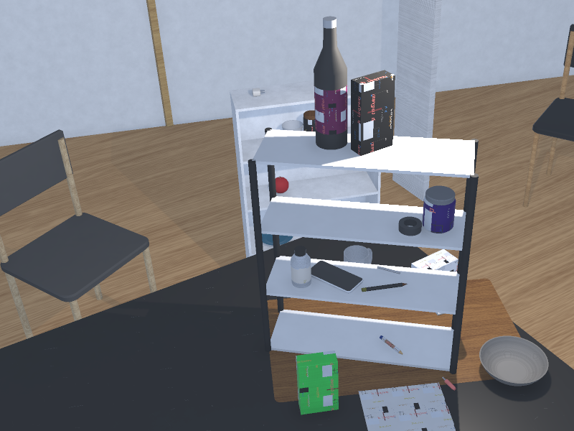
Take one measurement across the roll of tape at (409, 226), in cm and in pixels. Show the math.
True size ≈ 5.3 cm
Edges: (399, 226), (421, 226)
Apparent size = 421 − 399 = 22 px
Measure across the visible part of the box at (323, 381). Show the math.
True size ≈ 9.7 cm
Edges: (298, 383), (337, 381)
Apparent size = √((337 − 298)² + (383 − 381)²) = 39 px
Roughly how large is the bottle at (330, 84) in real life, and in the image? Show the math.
True size ≈ 30.6 cm
Edges: (330, 16), (330, 149)
Apparent size = 149 − 16 = 133 px
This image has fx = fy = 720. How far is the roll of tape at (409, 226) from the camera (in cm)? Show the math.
Depth = focal length × true size / apparent size = 720 × 5.3 / 22 = 173.5 cm
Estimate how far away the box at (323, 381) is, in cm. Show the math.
Depth = focal length × true size / apparent size = 720 × 9.7 / 39 = 179.1 cm
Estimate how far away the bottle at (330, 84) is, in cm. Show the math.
Depth = focal length × true size / apparent size = 720 × 30.6 / 133 = 165.7 cm
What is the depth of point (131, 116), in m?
4.710
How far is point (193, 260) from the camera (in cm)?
351.9
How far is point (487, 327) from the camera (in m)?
2.029
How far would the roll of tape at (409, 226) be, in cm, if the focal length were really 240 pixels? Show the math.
Depth = focal length × true size / apparent size = 240 × 5.3 / 22 = 57.8 cm
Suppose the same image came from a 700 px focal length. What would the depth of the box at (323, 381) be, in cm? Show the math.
Depth = focal length × true size / apparent size = 700 × 9.7 / 39 = 174.1 cm
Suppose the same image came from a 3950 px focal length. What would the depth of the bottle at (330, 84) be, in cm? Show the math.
Depth = focal length × true size / apparent size = 3950 × 30.6 / 133 = 908.8 cm
